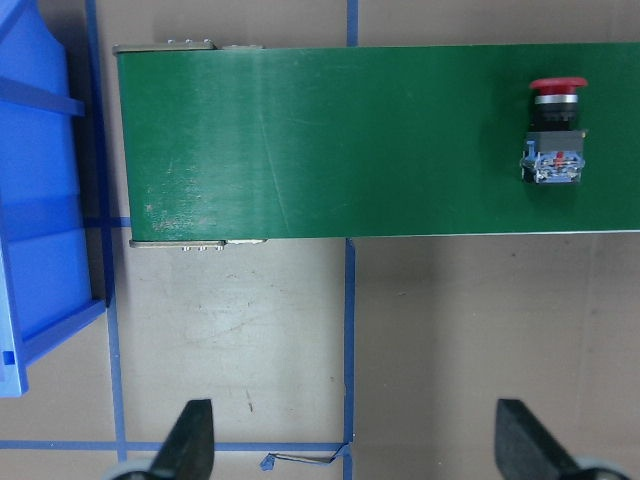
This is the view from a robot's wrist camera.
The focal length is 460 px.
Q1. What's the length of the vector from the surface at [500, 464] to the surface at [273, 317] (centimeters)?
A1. 34.4 cm

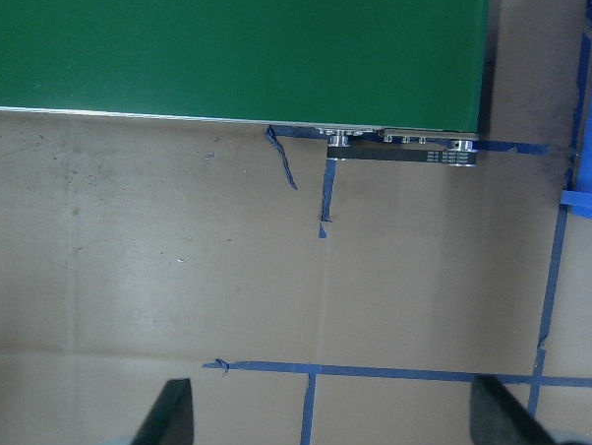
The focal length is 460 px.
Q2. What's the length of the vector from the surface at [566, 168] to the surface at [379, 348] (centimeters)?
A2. 26.0 cm

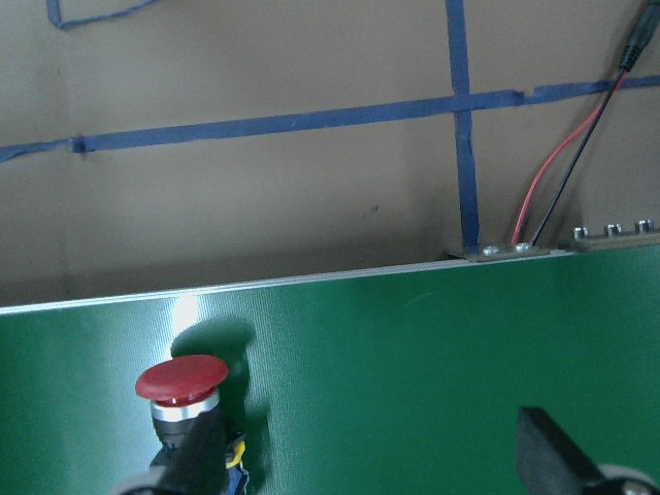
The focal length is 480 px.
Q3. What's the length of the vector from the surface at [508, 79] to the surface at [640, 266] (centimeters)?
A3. 13.0 cm

